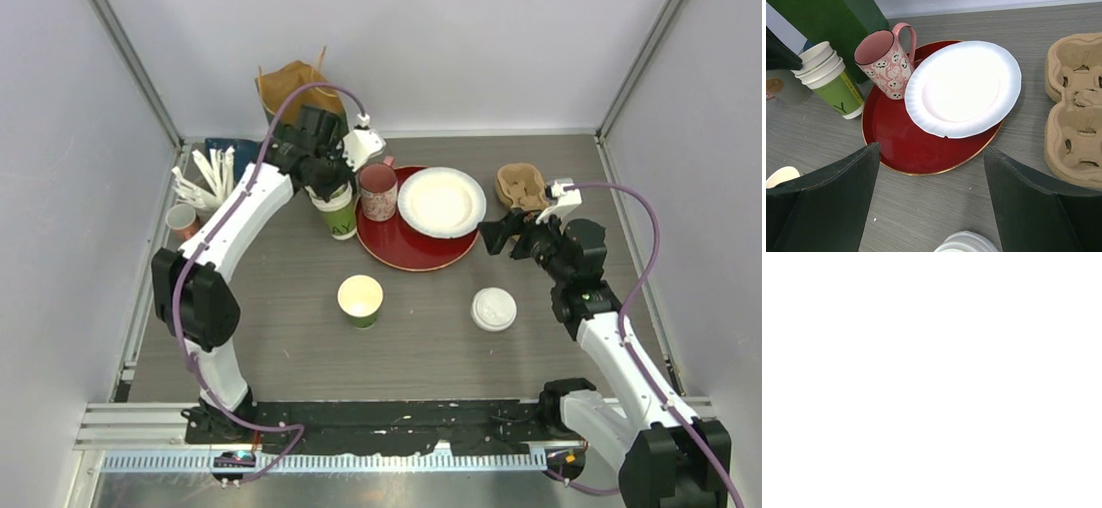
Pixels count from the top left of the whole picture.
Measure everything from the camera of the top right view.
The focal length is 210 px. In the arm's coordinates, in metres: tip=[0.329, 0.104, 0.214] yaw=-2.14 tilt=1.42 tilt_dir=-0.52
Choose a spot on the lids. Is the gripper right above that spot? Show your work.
Lids: pixel (968, 244)
Spot straight below the gripper: (977, 201)
Error right in the picture ≈ -0.009 m
Error up in the picture ≈ -0.057 m
Picture right, in the arm's axes = (cos(yaw), sin(yaw)) = (cos(-2.14), sin(-2.14)) = (-0.539, -0.842)
Picture up, in the arm's axes = (-sin(yaw), cos(yaw)) = (0.842, -0.539)
Move = error right × picture right + error up × picture up = -0.009 × (-0.539, -0.842) + (-0.057) × (0.842, -0.539) = (-0.043, 0.038) m
Goal = tip + move = (0.329, 0.104) + (-0.043, 0.038) = (0.286, 0.142) m
Distance to move = √((-0.043)² + 0.038²) = 0.057 m
Lined up (within 0.02 m)? 0.057 ≥ 0.02, so no
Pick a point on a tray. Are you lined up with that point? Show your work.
Tray: pixel (913, 152)
Spot straight below the gripper: (977, 201)
Error right in the picture ≈ -0.107 m
Error up in the picture ≈ 0.092 m
Picture right, in the arm's axes = (cos(yaw), sin(yaw)) = (cos(-2.14), sin(-2.14)) = (-0.539, -0.842)
Picture up, in the arm's axes = (-sin(yaw), cos(yaw)) = (0.842, -0.539)
Move = error right × picture right + error up × picture up = -0.107 × (-0.539, -0.842) + 0.092 × (0.842, -0.539) = (0.135, 0.041) m
Goal = tip + move = (0.329, 0.104) + (0.135, 0.041) = (0.464, 0.145) m
Distance to move = √(0.135² + 0.041²) = 0.141 m
Lined up (within 0.02 m)? 0.141 ≥ 0.02, so no
